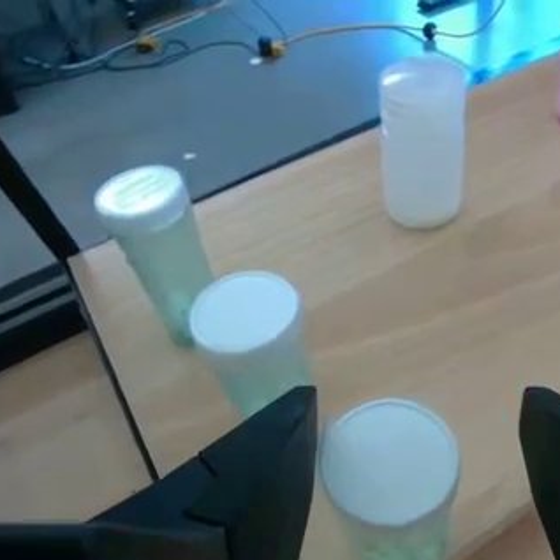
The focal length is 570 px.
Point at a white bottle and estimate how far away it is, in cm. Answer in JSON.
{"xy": [421, 80], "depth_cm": 20.9}
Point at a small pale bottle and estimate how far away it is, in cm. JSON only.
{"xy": [143, 205], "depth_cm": 17.2}
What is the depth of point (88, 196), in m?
1.88
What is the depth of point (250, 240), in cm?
24.6
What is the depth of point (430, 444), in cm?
10.8
